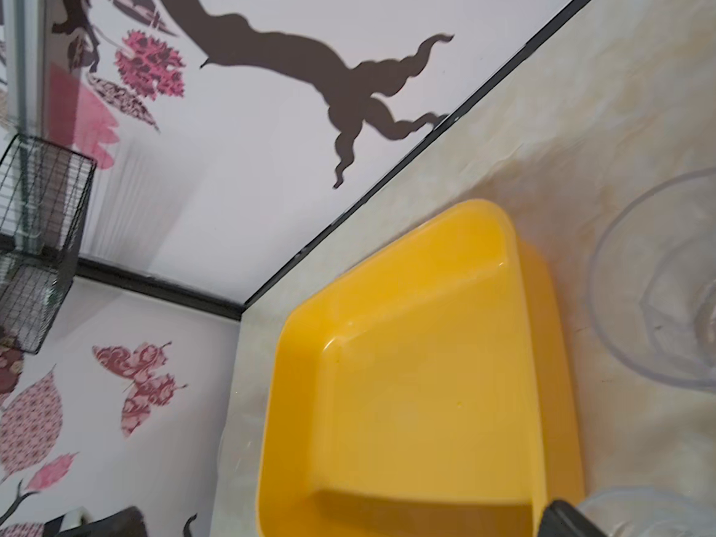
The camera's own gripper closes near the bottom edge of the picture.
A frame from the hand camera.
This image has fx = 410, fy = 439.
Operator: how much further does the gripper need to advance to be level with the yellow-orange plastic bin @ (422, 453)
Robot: 20.4 cm.
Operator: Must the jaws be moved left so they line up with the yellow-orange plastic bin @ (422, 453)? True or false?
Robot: False.
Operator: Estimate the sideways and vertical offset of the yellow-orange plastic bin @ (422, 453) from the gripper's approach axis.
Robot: Right 7.3 cm; down 19.7 cm.
